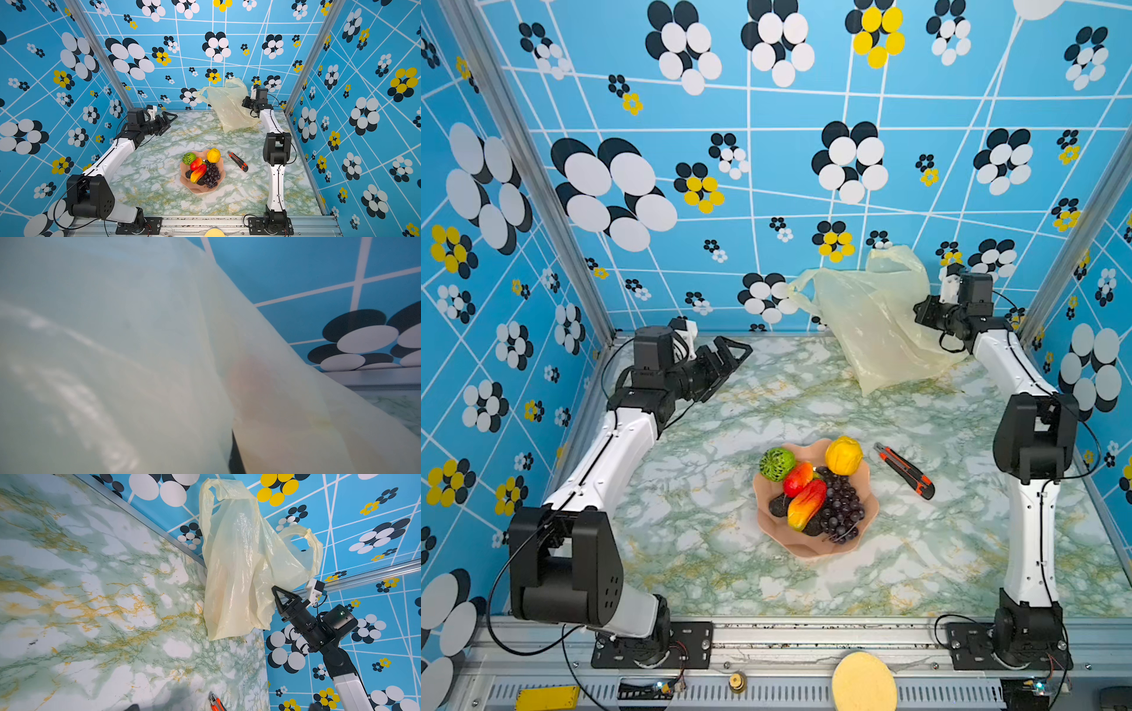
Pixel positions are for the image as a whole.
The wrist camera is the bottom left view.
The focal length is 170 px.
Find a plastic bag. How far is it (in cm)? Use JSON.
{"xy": [238, 566], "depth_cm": 38.9}
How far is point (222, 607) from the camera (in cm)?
43.3
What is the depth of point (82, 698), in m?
0.234
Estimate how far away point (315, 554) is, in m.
0.419
